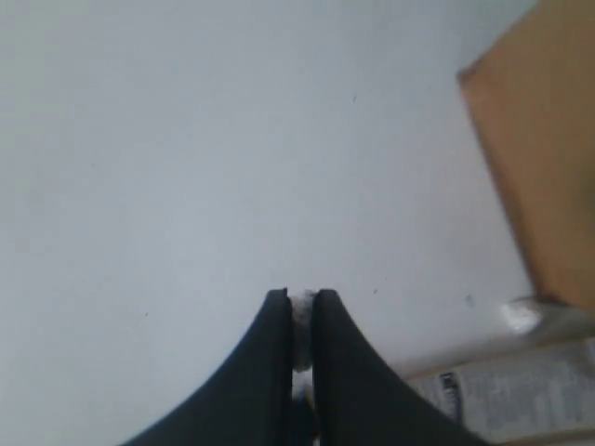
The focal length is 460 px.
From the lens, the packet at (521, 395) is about 9.7 in away.
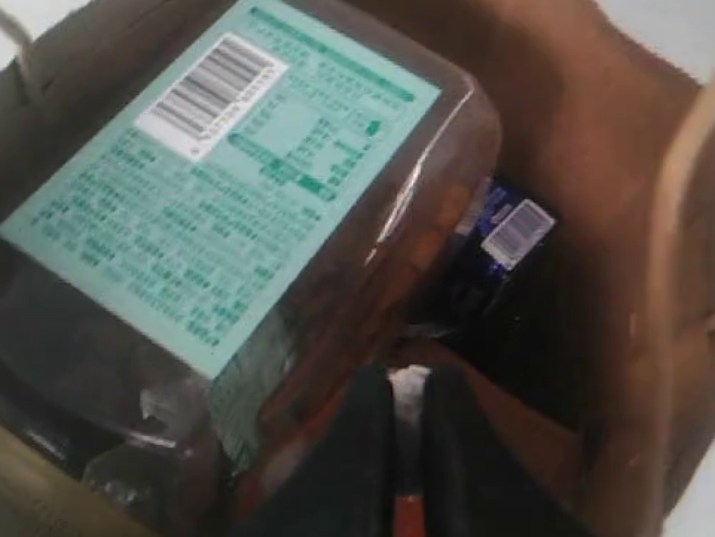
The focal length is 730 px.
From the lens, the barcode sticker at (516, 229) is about 9.4 in away.
